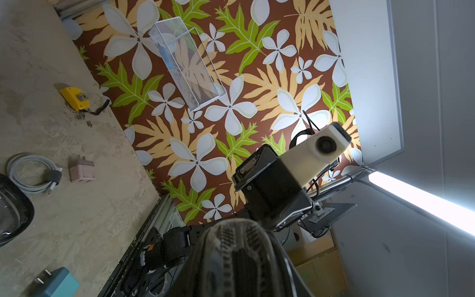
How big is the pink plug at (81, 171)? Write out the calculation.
Physical span ≈ 5.2 cm
Edges: (81, 158), (82, 181)
Apparent span = √((82 − 81)² + (181 − 158)²) = 23 px
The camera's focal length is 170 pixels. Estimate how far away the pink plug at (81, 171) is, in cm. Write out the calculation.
Depth = focal length × physical span / apparent span = 170 × 5.2 / 23 = 38.4 cm
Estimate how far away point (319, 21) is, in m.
0.68
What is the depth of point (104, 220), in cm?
41.6
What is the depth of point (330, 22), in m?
0.68
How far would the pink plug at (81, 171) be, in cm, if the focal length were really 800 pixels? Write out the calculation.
Depth = focal length × physical span / apparent span = 800 × 5.2 / 23 = 180.9 cm
